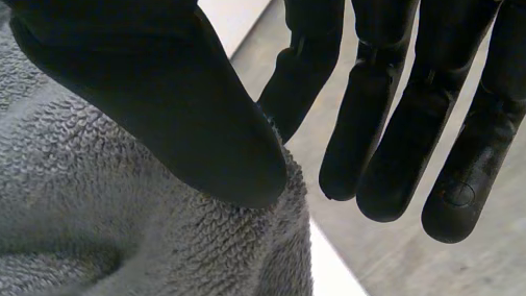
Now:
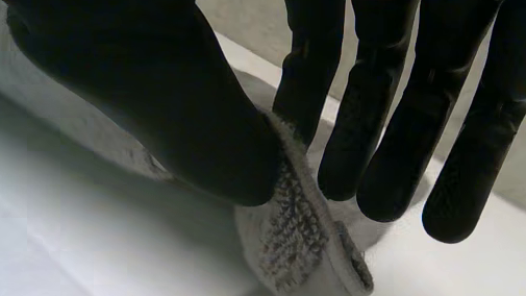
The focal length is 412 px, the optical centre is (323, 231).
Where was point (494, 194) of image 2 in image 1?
out of view
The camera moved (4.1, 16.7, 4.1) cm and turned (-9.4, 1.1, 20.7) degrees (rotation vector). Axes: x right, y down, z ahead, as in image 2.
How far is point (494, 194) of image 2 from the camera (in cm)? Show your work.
In image 1: out of view, so can't triangulate
Depth: about 58.5 cm
